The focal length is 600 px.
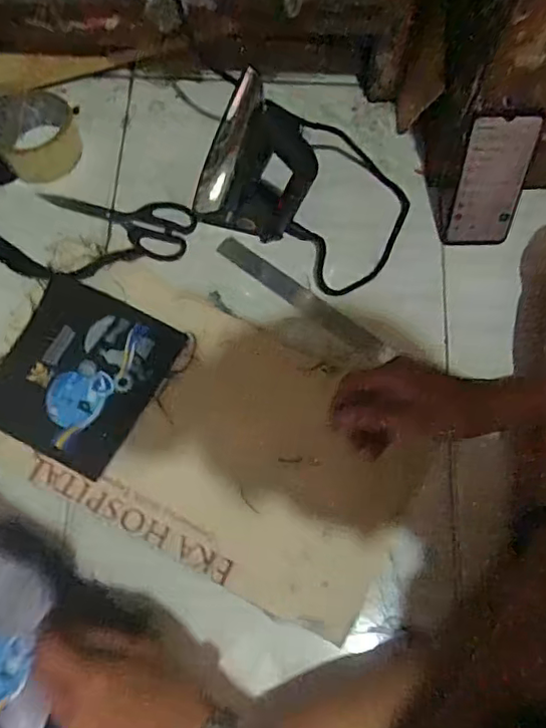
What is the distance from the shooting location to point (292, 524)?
0.583 m

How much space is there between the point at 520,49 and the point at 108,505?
0.545 m

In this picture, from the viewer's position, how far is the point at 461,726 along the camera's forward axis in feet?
1.456

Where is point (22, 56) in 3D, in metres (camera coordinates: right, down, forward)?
(-0.296, -0.363, 0.722)

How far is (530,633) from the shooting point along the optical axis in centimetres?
46.8

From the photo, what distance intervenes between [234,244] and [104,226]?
5.90 inches

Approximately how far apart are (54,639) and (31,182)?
21.16 inches

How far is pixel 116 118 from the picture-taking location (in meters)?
0.743

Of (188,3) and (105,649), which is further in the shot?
(188,3)

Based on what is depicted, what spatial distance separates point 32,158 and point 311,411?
1.476 ft

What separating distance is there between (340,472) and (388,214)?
0.301m

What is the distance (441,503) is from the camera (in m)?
0.562

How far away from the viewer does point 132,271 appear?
2.159 ft

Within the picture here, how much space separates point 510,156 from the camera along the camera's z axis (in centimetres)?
60.1

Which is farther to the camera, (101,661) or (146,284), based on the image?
(146,284)

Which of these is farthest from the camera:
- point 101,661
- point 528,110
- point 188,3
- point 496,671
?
point 188,3

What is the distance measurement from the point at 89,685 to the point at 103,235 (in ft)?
1.552

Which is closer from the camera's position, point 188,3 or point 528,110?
point 528,110

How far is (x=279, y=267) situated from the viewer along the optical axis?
26.89 inches

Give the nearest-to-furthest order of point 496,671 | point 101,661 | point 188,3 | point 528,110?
point 101,661 < point 496,671 < point 528,110 < point 188,3

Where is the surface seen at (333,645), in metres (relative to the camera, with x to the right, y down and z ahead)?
(0.057, 0.263, 0.559)

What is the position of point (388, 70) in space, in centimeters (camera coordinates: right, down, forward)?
(13.3, -33.7, 70.1)

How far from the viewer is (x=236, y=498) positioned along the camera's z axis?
0.587 metres
